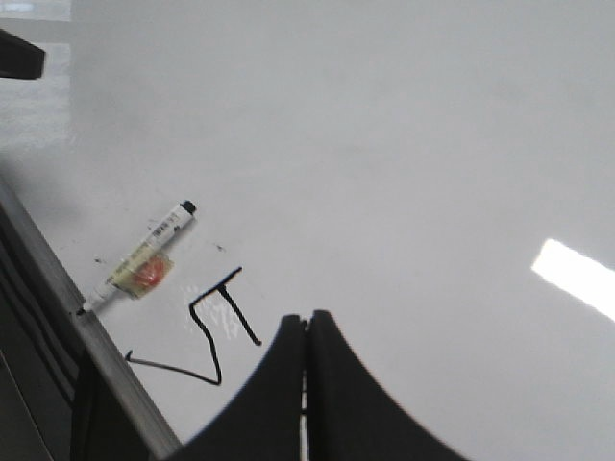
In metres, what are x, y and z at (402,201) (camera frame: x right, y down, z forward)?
(0.073, -0.015, 0.376)

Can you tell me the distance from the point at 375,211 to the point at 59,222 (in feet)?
1.056

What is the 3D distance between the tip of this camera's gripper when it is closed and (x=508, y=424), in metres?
0.229

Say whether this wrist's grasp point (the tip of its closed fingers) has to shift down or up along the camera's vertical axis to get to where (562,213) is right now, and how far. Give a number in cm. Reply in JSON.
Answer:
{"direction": "up", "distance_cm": 3.6}

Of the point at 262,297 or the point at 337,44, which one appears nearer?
the point at 262,297

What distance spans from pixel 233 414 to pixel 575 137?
0.356 meters

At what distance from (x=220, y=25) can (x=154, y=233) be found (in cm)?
25.9

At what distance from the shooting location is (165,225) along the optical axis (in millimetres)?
431

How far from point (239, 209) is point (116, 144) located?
0.601 feet

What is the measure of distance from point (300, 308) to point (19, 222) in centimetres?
31.6

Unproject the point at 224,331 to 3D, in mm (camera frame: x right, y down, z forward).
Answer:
(-69, 89, 376)

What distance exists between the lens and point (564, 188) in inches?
13.33

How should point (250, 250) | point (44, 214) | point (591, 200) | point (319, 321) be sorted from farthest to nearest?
1. point (44, 214)
2. point (250, 250)
3. point (591, 200)
4. point (319, 321)

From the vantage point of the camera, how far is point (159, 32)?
1.860 ft

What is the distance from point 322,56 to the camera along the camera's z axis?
0.469 metres

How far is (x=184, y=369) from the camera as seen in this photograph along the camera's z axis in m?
0.374

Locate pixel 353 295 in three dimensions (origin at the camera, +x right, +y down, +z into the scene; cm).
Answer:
(3.2, 5.7, 35.6)

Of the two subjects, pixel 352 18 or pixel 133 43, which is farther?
pixel 133 43

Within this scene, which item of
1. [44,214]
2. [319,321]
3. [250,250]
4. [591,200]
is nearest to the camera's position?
[319,321]

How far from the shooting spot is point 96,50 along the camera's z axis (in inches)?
23.27

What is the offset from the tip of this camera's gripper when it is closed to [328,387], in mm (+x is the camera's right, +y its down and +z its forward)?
(2, -3, -37)

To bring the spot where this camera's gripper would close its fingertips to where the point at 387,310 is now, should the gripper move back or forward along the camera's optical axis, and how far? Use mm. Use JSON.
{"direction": "forward", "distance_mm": 225}

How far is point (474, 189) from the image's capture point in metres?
0.361

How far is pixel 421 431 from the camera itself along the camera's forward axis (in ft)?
0.224

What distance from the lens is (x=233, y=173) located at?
0.443 m

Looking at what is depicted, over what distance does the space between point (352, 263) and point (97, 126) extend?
345mm

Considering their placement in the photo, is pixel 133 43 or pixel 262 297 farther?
pixel 133 43
